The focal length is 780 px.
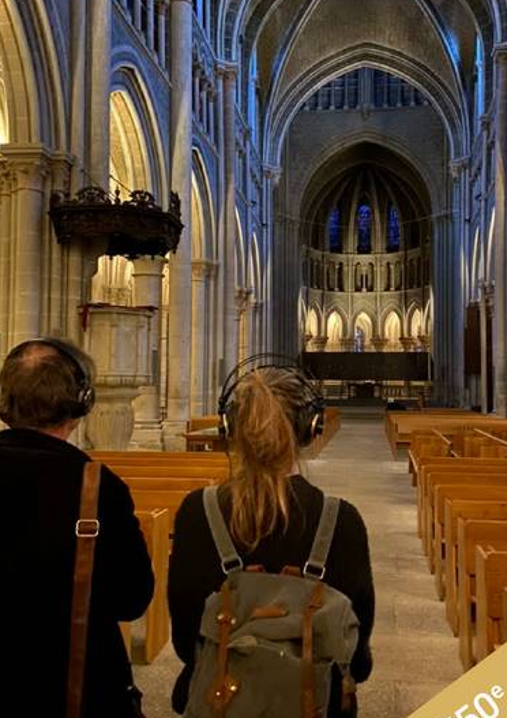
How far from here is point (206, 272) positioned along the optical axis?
2264 cm

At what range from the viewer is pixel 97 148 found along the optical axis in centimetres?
1200

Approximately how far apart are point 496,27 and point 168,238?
52.7 feet

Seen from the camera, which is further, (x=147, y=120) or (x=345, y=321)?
(x=345, y=321)

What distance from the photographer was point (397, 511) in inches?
359

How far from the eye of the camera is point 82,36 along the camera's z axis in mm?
11831

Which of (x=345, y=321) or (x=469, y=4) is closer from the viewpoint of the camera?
(x=469, y=4)

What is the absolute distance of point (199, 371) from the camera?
70.8 ft

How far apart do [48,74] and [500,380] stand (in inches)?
590

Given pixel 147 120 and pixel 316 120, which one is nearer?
pixel 147 120

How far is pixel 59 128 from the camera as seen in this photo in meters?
11.2

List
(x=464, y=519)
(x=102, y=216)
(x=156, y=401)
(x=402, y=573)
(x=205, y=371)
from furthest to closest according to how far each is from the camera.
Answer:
(x=205, y=371)
(x=156, y=401)
(x=102, y=216)
(x=402, y=573)
(x=464, y=519)

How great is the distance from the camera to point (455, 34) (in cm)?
3031

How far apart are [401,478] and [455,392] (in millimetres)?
23545

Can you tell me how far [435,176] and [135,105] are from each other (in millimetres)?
25081

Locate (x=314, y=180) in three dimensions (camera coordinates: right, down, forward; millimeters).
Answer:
(3300, -9685, 42490)

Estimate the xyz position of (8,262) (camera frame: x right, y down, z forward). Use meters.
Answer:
(-3.34, -1.31, 10.69)

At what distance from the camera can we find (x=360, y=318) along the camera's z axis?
47173mm

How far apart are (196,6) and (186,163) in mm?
5510

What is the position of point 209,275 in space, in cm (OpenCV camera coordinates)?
(-129, -245, 2286)

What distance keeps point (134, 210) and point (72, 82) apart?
267 cm

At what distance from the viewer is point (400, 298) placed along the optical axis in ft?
152

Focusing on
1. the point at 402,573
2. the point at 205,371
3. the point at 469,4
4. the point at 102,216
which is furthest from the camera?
the point at 469,4
